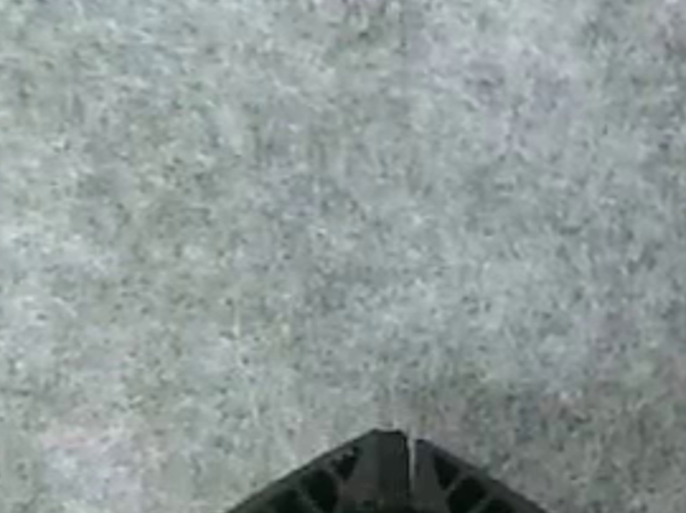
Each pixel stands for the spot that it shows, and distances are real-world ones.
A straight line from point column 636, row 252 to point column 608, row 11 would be 0.031 meters long.
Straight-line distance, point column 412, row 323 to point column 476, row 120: 0.026 meters.
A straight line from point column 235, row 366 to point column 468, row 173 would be 0.037 meters long.
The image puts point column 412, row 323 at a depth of 0.138 meters.
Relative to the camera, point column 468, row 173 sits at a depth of 0.140 meters.
